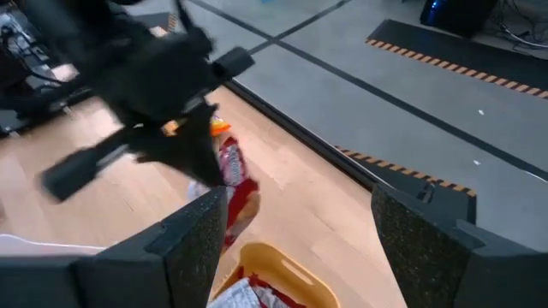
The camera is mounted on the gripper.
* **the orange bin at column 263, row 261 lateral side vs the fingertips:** left
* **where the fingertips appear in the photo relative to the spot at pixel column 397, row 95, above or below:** below
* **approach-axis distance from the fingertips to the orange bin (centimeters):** 20.8
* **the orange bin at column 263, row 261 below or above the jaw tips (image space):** below
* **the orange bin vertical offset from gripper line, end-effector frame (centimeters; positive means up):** -21.6
